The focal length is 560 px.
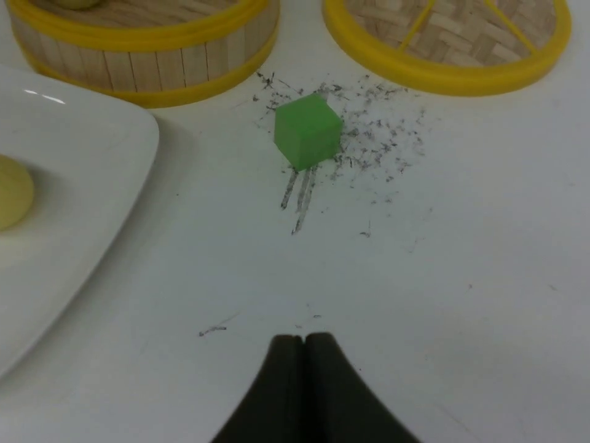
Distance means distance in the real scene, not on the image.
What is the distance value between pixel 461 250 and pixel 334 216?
0.087 m

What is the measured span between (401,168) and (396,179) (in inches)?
0.49

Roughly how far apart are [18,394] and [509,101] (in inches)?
16.25

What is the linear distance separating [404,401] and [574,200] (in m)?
0.205

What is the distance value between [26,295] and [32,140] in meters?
0.122

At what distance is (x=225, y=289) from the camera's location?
343 mm

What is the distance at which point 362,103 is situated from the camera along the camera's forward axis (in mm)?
451

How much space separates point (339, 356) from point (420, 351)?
244mm

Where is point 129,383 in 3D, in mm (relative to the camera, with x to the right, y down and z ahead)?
(-91, 89, 303)

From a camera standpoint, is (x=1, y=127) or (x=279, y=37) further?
(x=279, y=37)

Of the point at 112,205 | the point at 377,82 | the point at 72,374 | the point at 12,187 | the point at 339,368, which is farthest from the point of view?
the point at 377,82

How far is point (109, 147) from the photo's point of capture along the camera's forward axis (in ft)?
1.267

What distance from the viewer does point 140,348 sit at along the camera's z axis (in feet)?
1.038

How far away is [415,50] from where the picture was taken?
463 mm

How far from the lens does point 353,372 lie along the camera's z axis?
9.4 centimetres

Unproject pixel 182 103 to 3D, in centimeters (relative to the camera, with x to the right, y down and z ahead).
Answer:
(-8.8, -9.1, 43.3)

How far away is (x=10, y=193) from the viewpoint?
32.4cm

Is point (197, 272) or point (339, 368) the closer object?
point (339, 368)

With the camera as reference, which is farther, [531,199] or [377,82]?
[377,82]

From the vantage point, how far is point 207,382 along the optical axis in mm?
308

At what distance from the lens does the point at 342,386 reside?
0.298ft

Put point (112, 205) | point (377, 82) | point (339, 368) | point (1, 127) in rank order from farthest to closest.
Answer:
point (377, 82) > point (1, 127) > point (112, 205) > point (339, 368)

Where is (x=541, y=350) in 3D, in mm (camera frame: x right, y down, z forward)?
(147, 77, 338)
